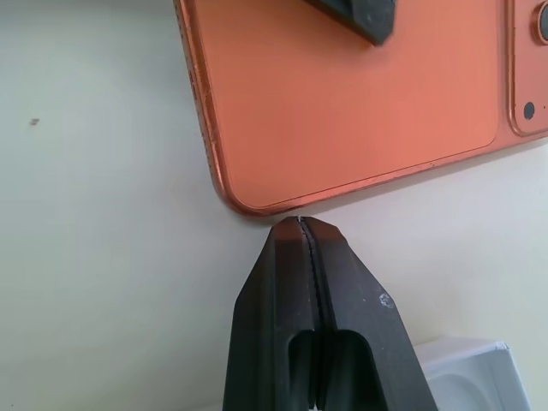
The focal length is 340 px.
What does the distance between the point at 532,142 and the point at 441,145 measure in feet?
0.195

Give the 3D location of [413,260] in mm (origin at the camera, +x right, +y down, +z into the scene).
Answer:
(50, 19, 117)

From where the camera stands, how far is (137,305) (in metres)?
0.090

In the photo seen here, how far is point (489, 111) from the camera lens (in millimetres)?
127

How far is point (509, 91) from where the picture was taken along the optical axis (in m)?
0.129

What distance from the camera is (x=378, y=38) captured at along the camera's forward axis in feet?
0.318

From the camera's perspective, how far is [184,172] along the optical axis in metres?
0.098

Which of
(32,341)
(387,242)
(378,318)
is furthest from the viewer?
(387,242)

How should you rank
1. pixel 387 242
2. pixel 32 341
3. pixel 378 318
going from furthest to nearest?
1. pixel 387 242
2. pixel 32 341
3. pixel 378 318

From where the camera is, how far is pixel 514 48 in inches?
5.04

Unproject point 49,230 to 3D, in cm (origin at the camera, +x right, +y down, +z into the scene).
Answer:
(-5.9, 0.7, 8.9)

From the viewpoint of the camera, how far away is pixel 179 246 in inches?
3.76

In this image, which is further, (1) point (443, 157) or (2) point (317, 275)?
(1) point (443, 157)

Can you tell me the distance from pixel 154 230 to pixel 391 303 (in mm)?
65

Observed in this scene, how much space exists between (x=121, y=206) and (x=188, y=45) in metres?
0.047

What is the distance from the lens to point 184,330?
0.300 ft

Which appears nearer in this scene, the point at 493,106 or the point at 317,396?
the point at 317,396

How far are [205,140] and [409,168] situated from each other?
0.069 metres

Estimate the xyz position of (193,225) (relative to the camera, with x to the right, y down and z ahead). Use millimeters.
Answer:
(-22, 6, 97)

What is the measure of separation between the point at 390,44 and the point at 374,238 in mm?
62

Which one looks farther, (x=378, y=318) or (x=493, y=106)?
(x=493, y=106)

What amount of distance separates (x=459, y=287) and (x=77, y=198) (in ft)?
0.419

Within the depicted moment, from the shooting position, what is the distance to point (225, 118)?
0.298 ft
